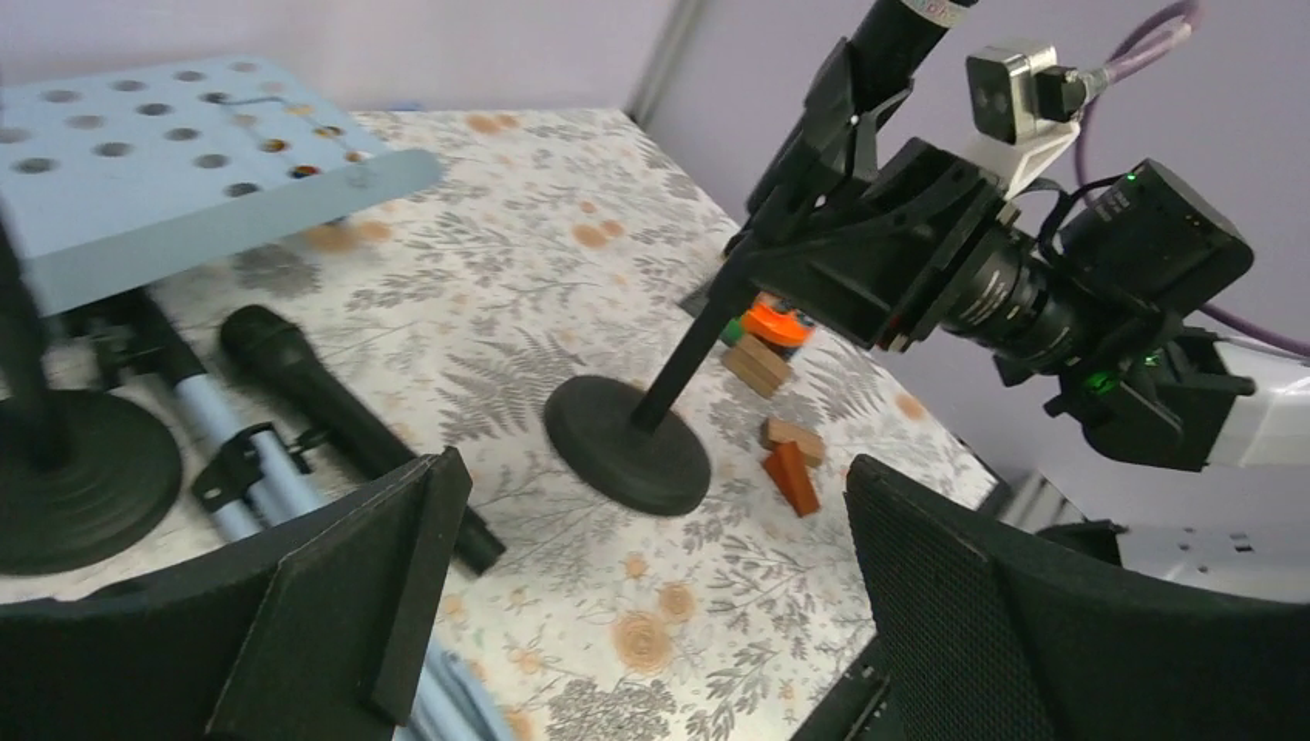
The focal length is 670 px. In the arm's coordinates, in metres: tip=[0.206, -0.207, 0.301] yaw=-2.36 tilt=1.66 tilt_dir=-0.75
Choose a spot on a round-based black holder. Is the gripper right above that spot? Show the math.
Round-based black holder: pixel (84, 508)
Where the gripper would land: below the image
Offset right in the image ≈ -0.198 m
Offset up in the image ≈ 0.100 m
Image right, in the arm's axes = (cos(yaw), sin(yaw)) = (cos(-2.36), sin(-2.36)) = (-0.710, -0.704)
Image up, in the arm's axes = (-sin(yaw), cos(yaw)) = (0.704, -0.710)
Move = offset right × image right + offset up × image up = -0.198 × (-0.710, -0.704) + 0.100 × (0.704, -0.710) = (0.211, 0.068) m
Target = tip + move = (0.206, -0.207) + (0.211, 0.068) = (0.417, -0.139) m
Length of the move = √(0.211² + 0.068²) = 0.222 m
Lined up (within 0.02 m)? 0.222 ≥ 0.02, so no
